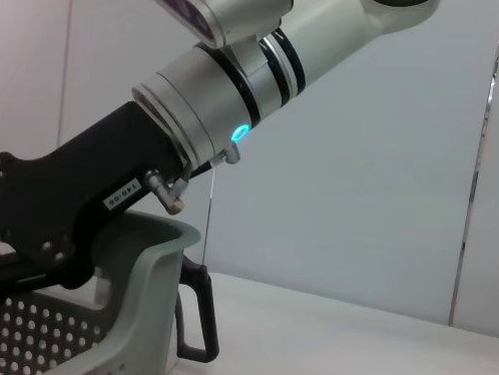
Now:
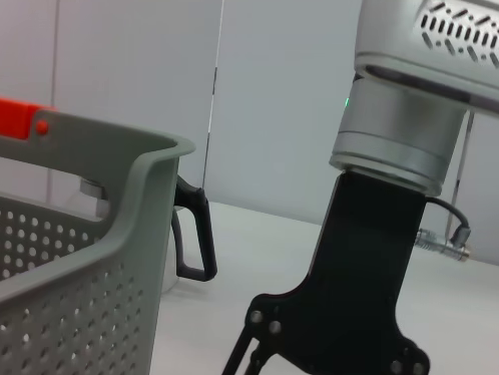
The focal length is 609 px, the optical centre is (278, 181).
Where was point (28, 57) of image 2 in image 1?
[34, 137]
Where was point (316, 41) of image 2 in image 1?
[318, 114]
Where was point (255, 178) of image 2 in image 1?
[257, 249]
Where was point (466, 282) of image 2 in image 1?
[475, 359]
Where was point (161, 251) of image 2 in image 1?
[163, 346]
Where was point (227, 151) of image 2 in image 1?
[230, 222]
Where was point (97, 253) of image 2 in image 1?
[98, 357]
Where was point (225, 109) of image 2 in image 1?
[228, 180]
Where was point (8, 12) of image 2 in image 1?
[16, 94]
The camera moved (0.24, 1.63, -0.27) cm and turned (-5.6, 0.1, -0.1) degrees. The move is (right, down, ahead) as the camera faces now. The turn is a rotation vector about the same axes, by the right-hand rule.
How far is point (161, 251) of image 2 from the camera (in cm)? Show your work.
Same point in image 1: (163, 346)
Lens distortion: small
Without the rotation = (163, 346) rotated by (5.6, -0.1, 0.1) degrees = (164, 283)
Parallax in y = 283 - 251 = 32 px
Pixels from centre = 283 - 181 = 102 px
Depth = (focal length * move down - pixels from centre * move ahead) / parallax = (609 * 1.63 - 102 * (-0.27)) / 32 = (992.67 - (-27.54)) / 32 = 1020.21 / 32 = 31.9 cm
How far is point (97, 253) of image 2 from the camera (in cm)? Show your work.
Same point in image 1: (98, 357)
Lens distortion: small
Without the rotation = (98, 357) rotated by (5.6, -0.1, 0.1) degrees = (101, 294)
Parallax in y = 294 - 253 = 41 px
Pixels from centre = 294 - 181 = 113 px
Depth = (focal length * move down - pixels from centre * move ahead) / parallax = (609 * 1.63 - 113 * (-0.27)) / 41 = (992.67 - (-30.51)) / 41 = 1023.18 / 41 = 25.0 cm
